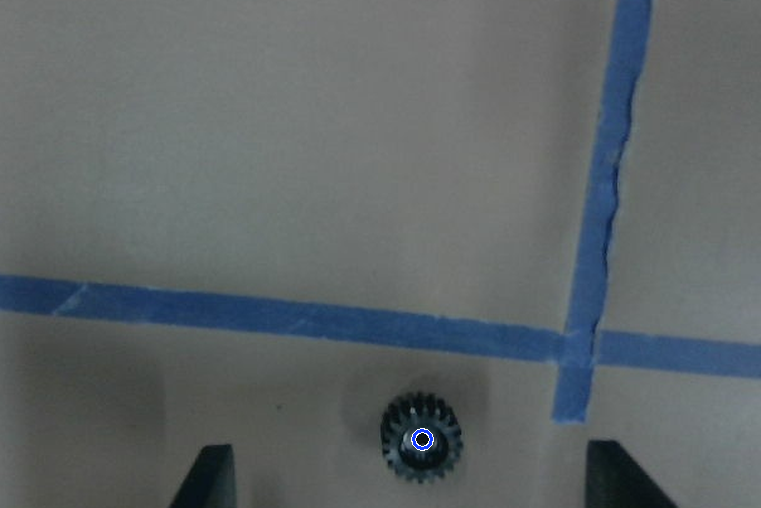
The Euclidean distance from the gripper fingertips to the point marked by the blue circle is six millimetres.
